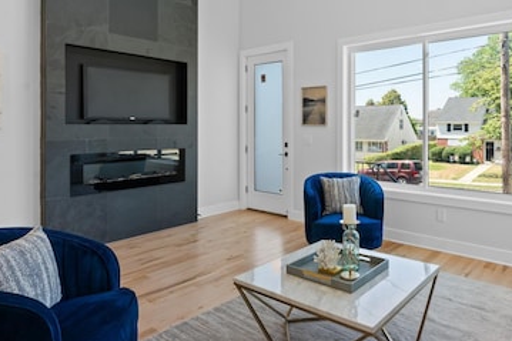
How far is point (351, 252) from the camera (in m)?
2.178
